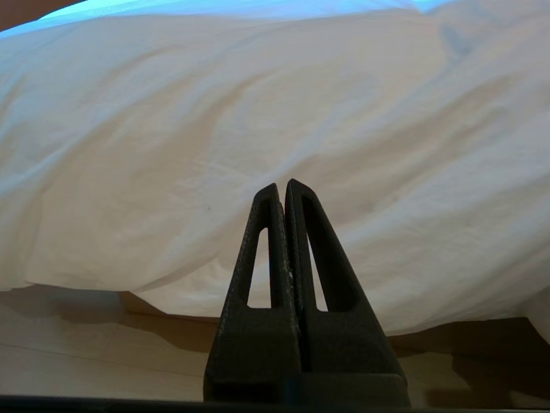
> Along the viewing direction, how far away is the bed at (160, 303)?
54.3 centimetres
> Along the viewing direction, how far away is point (454, 102)?
43.3 centimetres
> Along the viewing direction, how far away is point (124, 199)?
48.4 centimetres
> Along the viewing direction, how far away is point (258, 149)?
45.4 centimetres
